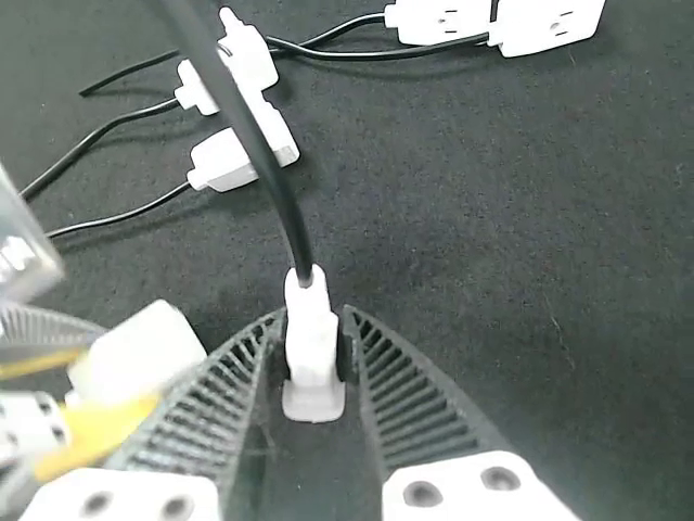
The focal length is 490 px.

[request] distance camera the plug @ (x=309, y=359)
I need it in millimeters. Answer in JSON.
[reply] {"result_mm": 122}
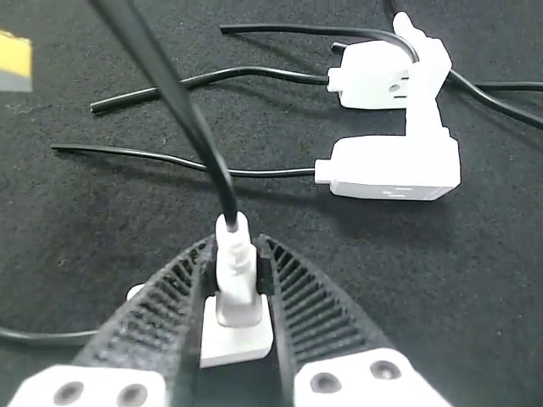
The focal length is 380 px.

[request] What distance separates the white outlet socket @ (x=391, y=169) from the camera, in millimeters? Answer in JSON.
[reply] {"result_mm": 153}
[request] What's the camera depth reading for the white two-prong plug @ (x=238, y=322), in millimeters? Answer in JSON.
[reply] {"result_mm": 127}
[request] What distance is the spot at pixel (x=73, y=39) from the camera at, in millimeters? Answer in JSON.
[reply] {"result_mm": 232}
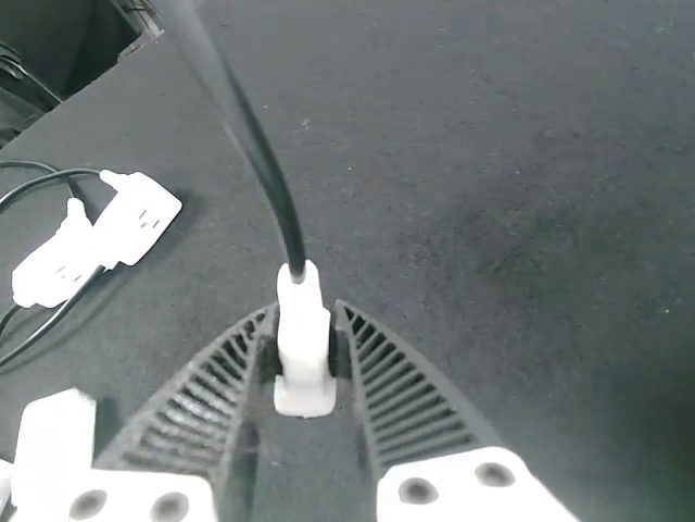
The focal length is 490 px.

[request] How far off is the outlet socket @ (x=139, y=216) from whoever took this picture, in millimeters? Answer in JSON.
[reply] {"result_mm": 281}
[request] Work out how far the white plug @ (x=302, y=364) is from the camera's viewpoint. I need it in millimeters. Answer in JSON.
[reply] {"result_mm": 121}
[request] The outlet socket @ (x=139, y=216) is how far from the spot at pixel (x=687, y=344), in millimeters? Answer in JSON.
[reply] {"result_mm": 270}
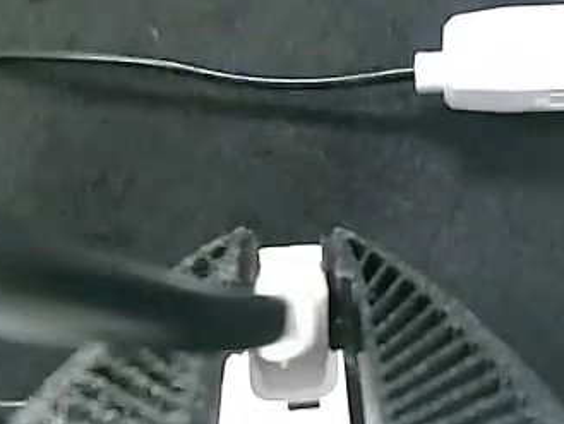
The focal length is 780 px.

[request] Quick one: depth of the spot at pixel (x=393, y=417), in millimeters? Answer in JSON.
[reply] {"result_mm": 92}
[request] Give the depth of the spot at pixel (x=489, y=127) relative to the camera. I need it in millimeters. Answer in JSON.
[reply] {"result_mm": 200}
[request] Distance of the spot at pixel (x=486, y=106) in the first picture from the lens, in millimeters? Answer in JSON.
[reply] {"result_mm": 255}
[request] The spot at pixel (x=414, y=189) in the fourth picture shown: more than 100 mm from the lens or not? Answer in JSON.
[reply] {"result": true}
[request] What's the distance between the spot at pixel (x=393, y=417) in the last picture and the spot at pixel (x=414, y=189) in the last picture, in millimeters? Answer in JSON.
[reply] {"result_mm": 111}
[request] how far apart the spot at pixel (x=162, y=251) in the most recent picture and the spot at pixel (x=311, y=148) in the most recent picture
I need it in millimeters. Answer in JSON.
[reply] {"result_mm": 46}
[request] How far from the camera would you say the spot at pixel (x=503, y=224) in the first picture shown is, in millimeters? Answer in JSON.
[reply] {"result_mm": 228}
